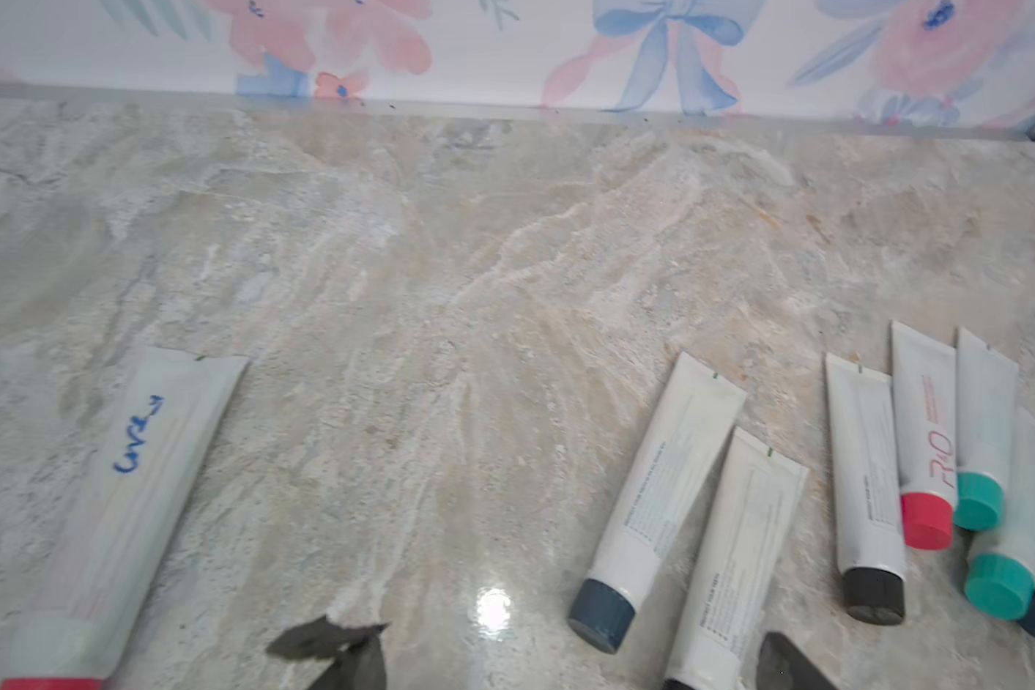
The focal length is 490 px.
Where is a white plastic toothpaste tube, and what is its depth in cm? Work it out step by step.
Position in the image: (78, 620)
Endpoints: (63, 530), (156, 570)
Size in the image = sqrt((156 - 63)^2 + (570 - 530)^2) = 101 px
Physical size ≈ 4.2 cm
Distance = focal length * physical size / size in the image = 490 * 4.2 / 101 = 20.4 cm
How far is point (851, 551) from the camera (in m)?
0.258
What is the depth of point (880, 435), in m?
0.305
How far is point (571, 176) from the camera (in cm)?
36.9
